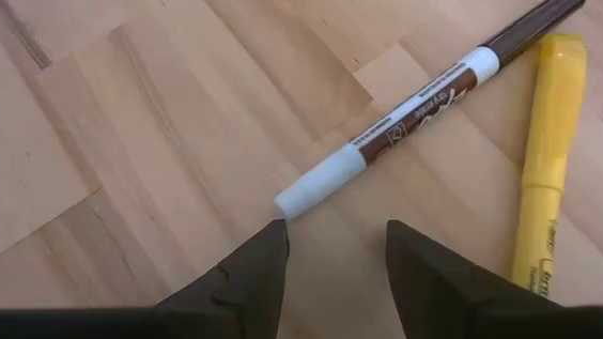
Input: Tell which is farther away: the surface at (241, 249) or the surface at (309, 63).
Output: The surface at (309, 63)
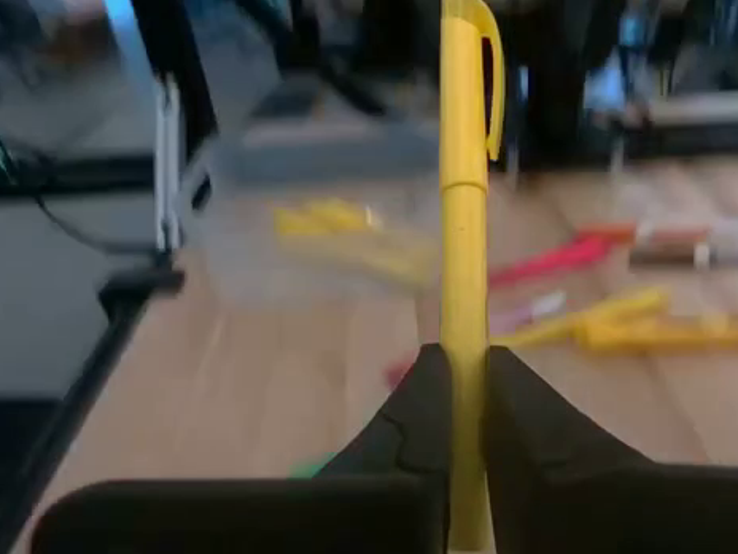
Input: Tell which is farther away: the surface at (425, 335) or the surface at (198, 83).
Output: The surface at (198, 83)
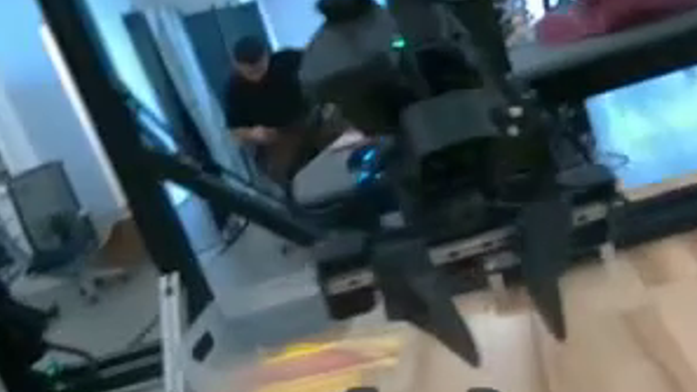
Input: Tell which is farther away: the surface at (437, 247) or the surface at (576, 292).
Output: The surface at (576, 292)
